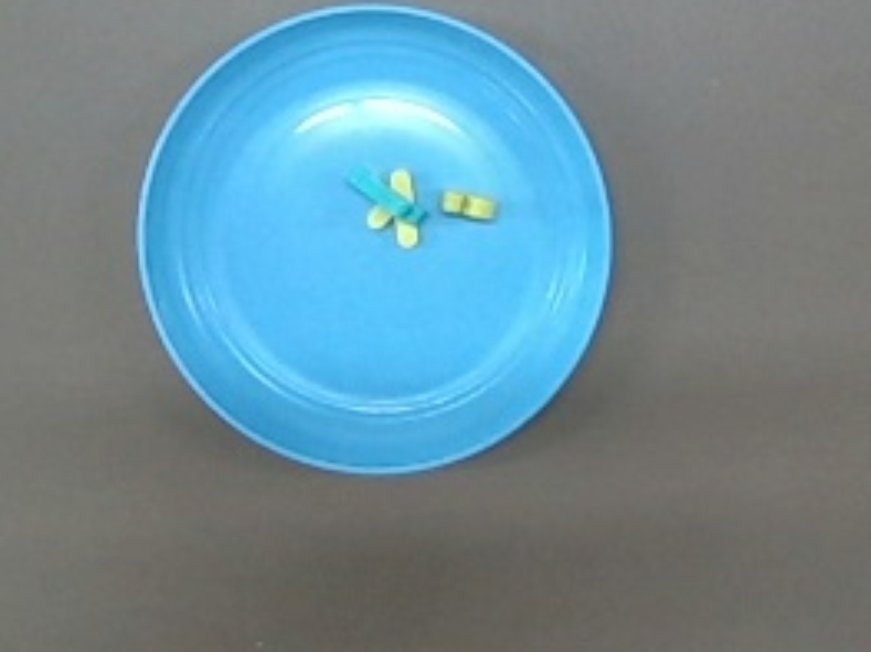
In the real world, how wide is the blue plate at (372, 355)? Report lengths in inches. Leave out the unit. 7.7
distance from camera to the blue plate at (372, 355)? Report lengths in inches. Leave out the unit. 22.0
